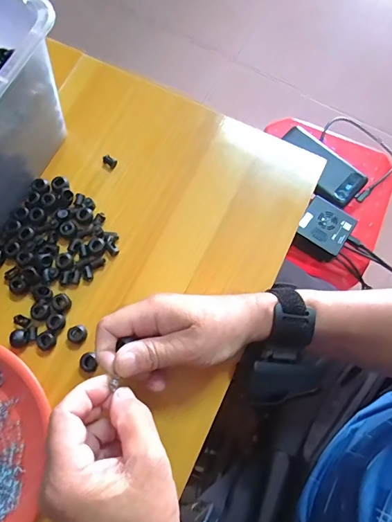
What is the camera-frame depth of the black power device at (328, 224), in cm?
62.6
